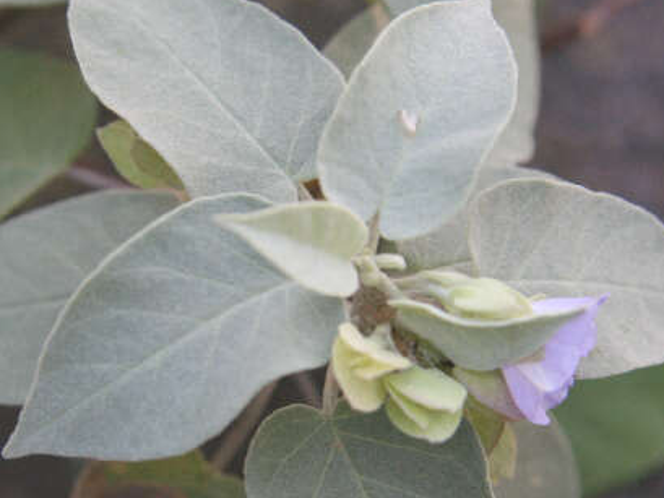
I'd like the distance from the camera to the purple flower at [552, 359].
Approximately 25.8 cm.
